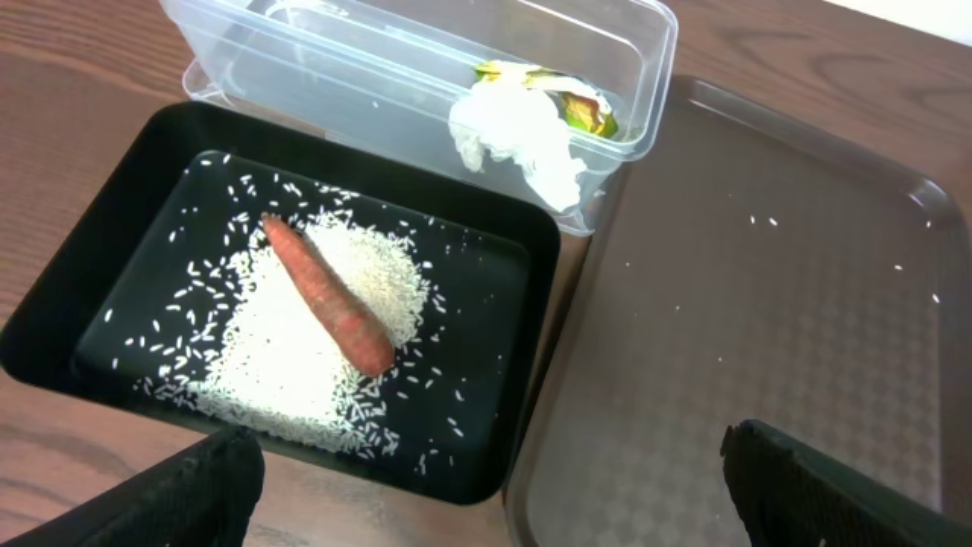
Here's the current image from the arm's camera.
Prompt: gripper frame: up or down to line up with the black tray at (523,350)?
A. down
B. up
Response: A.

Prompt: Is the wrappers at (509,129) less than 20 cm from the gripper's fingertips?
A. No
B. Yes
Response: A.

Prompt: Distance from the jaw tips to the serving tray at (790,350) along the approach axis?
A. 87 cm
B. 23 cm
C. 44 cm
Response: B.

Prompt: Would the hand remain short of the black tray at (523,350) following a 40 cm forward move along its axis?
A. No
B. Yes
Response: A.

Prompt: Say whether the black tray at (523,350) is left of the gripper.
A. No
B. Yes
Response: A.

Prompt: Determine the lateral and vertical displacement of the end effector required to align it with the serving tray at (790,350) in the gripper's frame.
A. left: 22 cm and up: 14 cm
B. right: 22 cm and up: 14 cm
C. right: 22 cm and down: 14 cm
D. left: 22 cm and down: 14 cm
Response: C.

